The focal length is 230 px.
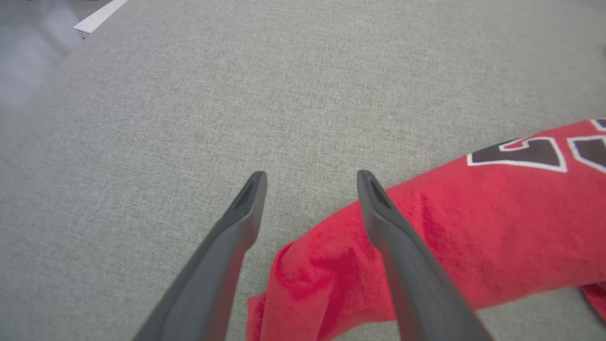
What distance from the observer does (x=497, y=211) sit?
4.29 inches

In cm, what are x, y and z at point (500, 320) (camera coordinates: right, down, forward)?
(10.9, 8.7, 12.0)

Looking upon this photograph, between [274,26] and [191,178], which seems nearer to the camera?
[191,178]

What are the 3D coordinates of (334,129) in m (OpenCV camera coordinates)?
(0.023, -0.024, 0.165)

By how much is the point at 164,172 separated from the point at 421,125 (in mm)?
182

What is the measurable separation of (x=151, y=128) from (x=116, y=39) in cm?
13.8

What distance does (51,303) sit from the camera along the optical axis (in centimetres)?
12.9

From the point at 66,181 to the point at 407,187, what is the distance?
0.735ft

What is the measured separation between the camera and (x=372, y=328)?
0.121m

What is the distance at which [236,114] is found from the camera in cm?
17.2

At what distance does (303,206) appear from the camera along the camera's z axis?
14.3 cm

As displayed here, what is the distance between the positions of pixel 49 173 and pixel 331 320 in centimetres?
21.1

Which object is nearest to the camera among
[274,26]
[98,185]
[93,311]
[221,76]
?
[93,311]

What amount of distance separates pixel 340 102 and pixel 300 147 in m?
0.049

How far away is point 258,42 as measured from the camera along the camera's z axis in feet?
0.678

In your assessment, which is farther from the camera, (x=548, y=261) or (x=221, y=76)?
(x=221, y=76)

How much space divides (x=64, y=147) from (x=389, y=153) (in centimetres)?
23.8

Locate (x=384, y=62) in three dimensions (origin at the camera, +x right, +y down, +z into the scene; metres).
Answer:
(0.068, -0.084, 0.192)

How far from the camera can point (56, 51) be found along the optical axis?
2.590ft

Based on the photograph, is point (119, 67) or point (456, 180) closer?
point (456, 180)

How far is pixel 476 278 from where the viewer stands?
0.104m

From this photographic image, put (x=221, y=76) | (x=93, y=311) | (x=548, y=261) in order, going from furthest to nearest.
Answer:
1. (x=221, y=76)
2. (x=93, y=311)
3. (x=548, y=261)

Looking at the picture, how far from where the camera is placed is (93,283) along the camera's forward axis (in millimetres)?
130
